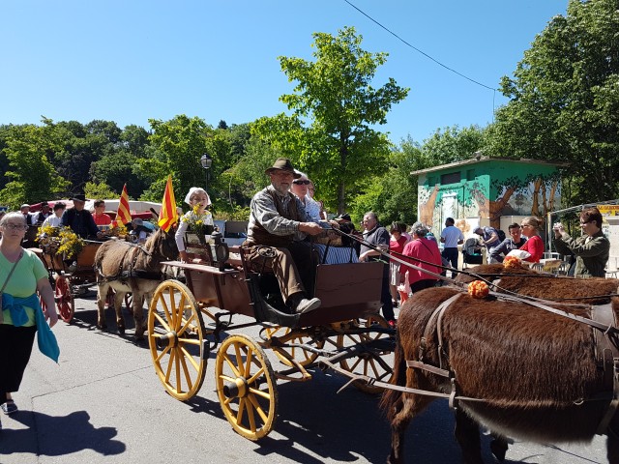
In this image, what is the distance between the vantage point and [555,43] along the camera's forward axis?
2178 cm

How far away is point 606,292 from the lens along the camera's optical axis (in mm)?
3074

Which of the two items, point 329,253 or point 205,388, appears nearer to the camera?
point 329,253

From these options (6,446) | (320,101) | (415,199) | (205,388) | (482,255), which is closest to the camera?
(6,446)

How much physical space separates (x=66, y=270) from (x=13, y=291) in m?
4.91

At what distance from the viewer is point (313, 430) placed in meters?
4.27

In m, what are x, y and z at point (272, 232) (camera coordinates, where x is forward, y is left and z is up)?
(4.21, 0.33, 0.00)

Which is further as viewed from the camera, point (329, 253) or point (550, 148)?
point (550, 148)

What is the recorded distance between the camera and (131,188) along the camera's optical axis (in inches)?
2820

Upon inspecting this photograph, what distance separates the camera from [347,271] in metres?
4.29

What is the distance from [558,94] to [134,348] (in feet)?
71.3

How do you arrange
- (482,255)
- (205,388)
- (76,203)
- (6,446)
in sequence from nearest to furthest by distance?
(6,446) < (205,388) < (76,203) < (482,255)

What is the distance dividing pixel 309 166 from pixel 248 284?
16.0 m

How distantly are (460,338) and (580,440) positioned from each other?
2.74ft

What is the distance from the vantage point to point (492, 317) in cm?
301

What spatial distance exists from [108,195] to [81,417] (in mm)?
46172

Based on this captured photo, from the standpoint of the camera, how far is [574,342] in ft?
8.75

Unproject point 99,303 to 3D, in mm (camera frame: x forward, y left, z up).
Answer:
(8352, 3709, -1253)

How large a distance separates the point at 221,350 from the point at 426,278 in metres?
4.21

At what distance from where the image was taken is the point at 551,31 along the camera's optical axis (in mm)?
21859

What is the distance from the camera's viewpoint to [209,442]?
13.3 ft

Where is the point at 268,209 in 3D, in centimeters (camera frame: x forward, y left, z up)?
(434, 38, 21)

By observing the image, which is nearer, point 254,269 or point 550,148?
point 254,269
